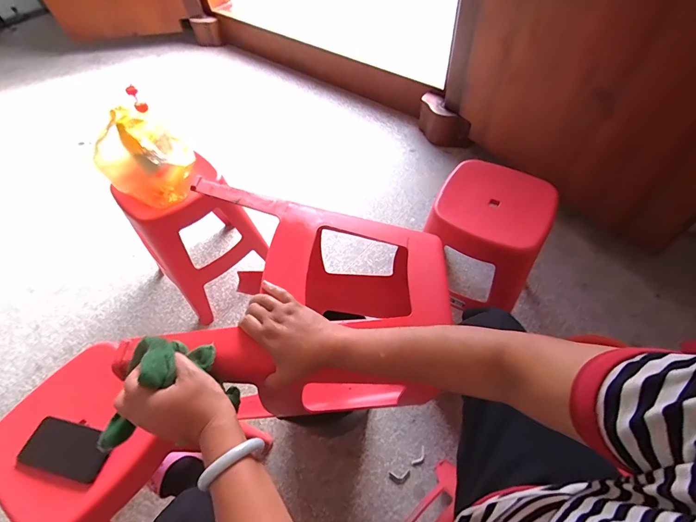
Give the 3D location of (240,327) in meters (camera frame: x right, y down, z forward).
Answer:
(-0.152, 0.094, 0.490)

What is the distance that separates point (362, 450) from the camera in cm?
99.5

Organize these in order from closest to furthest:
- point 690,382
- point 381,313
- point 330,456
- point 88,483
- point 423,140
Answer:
1. point 690,382
2. point 88,483
3. point 381,313
4. point 330,456
5. point 423,140

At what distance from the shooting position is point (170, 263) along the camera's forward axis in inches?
41.71

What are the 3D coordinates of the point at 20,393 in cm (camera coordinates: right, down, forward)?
(-109.8, 44.2, 116.0)

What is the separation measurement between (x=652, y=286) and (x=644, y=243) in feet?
0.508

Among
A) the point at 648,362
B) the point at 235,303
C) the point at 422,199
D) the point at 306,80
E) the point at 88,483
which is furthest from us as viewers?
the point at 306,80

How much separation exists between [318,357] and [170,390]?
174 mm

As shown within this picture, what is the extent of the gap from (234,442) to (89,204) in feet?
5.932

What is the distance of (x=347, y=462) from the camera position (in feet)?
3.189

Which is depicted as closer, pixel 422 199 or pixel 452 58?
pixel 422 199

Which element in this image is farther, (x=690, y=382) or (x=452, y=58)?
(x=452, y=58)

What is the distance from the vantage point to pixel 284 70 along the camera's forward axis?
2526 mm

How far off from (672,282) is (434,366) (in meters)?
1.312

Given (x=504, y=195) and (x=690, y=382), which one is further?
(x=504, y=195)

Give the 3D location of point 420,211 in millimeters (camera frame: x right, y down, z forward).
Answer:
(323, -220, 1545)

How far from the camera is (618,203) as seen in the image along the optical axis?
1109 mm

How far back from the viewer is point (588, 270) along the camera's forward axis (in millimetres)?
1249

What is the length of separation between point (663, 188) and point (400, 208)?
2.908ft

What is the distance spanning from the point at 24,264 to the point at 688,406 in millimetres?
2023

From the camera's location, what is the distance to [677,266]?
118.2cm

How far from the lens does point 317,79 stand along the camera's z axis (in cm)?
239.5

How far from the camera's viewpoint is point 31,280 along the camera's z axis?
55.95 inches
